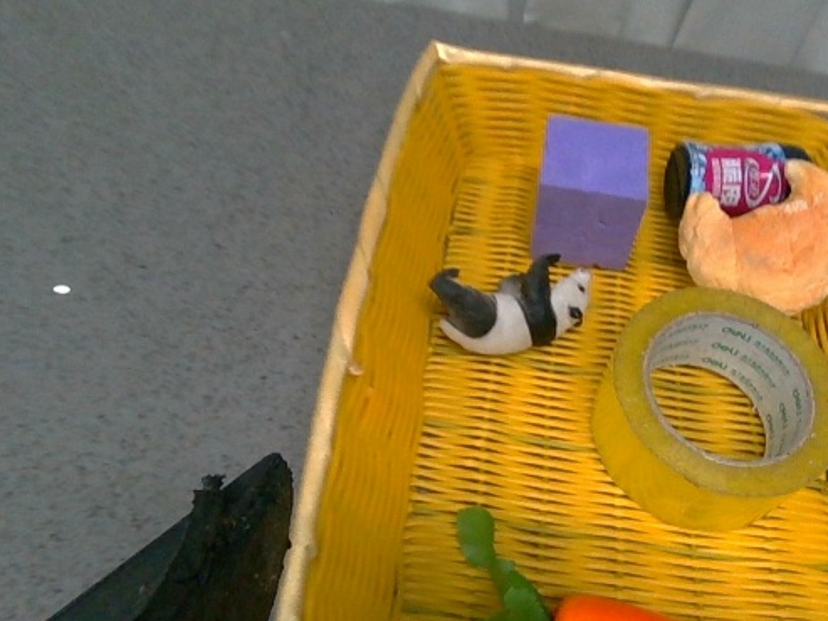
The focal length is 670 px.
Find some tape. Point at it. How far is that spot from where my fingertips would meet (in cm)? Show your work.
Where the fingertips would meet: pixel (571, 481), depth: about 10.2 cm
Tape: pixel (726, 333), depth: about 33.5 cm
Forward = object depth - fingertip depth = 33.5 - 10.2 = 23.3 cm
Right of the fingertips: about 10.1 cm
Down from the fingertips: about -3.2 cm
Total distance = sqrt(forward^2 + right^2 + down^2) = sqrt(23.3^2 + 10.1^2 + (-3.2)^2) = 25.6 cm
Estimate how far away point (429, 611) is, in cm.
28.2
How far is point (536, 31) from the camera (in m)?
0.530
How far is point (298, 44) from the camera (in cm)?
48.9
